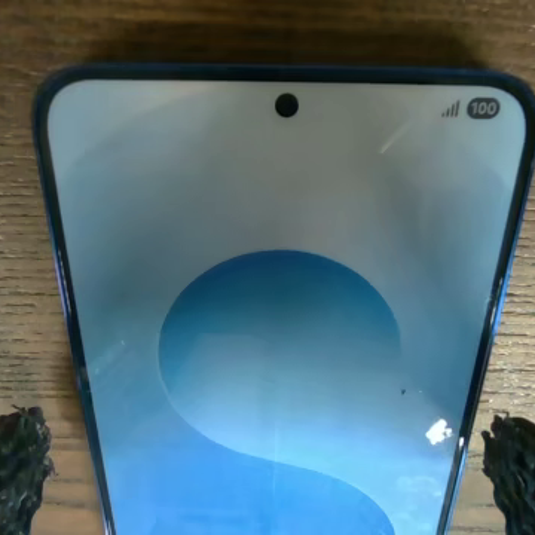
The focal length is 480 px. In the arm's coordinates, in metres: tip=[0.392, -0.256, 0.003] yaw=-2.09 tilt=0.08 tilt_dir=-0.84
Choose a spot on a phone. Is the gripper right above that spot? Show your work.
Phone: at (286, 201)
Going straight down, the gripper lands at: (270, 430)
Error right in the image ≈ 0.002 m
Error up in the image ≈ 0.048 m
Image right, in the arm's axes = (cos(yaw), sin(yaw)) = (cos(-2.09), sin(-2.09)) = (-0.496, -0.868)
Image up, in the arm's axes = (-sin(yaw), cos(yaw)) = (0.868, -0.496)
Move = error right × image right + error up × image up = 0.002 × (-0.496, -0.868) + 0.048 × (0.868, -0.496) = (0.041, -0.026) m
Goal = tip + move = (0.392, -0.256) + (0.041, -0.026) = (0.433, -0.282) m
Length of the move = √(0.041² + (-0.026)²) = 0.049 m
Lined up (within 0.02 m)? 0.049 ≥ 0.02, so no
